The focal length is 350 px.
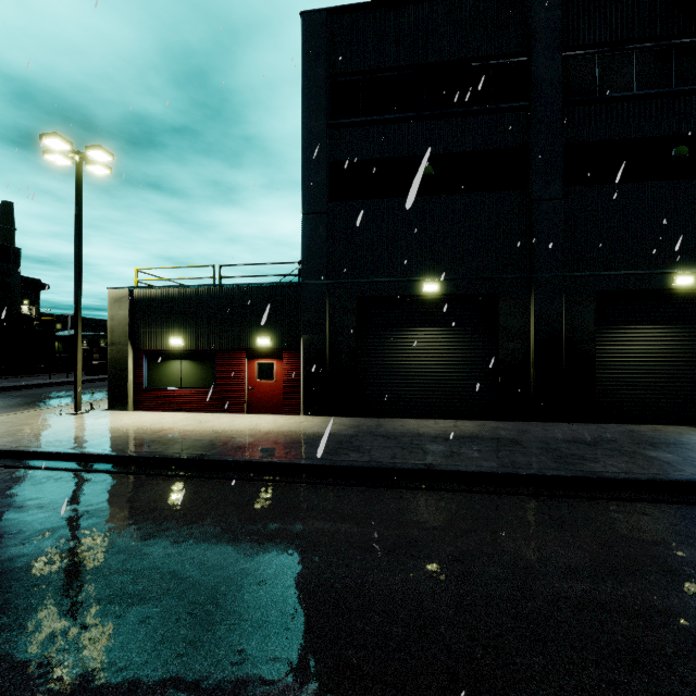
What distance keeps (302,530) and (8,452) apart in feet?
26.7

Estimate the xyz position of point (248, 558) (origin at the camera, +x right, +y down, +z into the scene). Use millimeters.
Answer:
(-1269, 2683, 4438)

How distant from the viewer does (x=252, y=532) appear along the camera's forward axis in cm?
508

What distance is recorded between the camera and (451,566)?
4.27 metres

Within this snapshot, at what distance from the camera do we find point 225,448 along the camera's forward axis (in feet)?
27.9

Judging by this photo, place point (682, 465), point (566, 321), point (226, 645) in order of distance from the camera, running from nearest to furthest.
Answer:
point (226, 645)
point (682, 465)
point (566, 321)

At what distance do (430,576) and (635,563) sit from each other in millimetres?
2615

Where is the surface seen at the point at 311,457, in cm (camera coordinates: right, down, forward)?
(-82, 245, 779)

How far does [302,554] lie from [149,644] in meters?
1.84

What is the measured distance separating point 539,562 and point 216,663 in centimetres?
377

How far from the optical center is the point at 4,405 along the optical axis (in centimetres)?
1719

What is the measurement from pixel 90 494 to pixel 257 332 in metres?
7.69

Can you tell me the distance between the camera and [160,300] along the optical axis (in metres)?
13.9

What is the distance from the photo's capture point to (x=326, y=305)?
12695 millimetres

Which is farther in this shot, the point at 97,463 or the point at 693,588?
the point at 97,463

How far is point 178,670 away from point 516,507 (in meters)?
5.19

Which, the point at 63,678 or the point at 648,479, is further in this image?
the point at 648,479

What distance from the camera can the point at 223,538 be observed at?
4902mm

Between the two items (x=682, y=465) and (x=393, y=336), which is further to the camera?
(x=393, y=336)

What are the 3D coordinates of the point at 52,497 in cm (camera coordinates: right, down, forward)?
(-535, 271, 630)

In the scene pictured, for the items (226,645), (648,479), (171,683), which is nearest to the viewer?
(171,683)

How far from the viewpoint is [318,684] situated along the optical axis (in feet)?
9.05

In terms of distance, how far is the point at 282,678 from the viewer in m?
2.81
